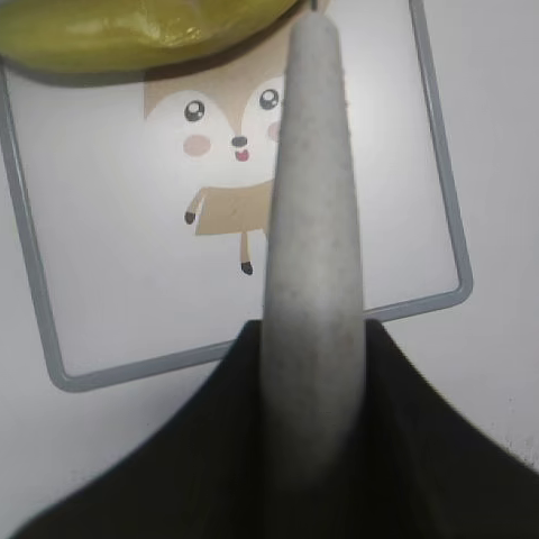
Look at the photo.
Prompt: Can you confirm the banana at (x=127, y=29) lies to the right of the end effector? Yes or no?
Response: no

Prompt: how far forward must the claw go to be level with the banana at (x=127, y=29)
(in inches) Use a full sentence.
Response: In the gripper's forward direction, the gap from the tips to the banana at (x=127, y=29) measures 6.7 in.

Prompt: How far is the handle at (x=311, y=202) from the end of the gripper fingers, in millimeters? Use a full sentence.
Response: The distance from the fingertips to the handle at (x=311, y=202) is 42 mm.

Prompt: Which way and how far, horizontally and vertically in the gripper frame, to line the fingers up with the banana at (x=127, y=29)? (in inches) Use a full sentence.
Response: The sideways and vertical offset from the gripper's axis to the banana at (x=127, y=29) is 3.2 in to the left and 2.3 in up.

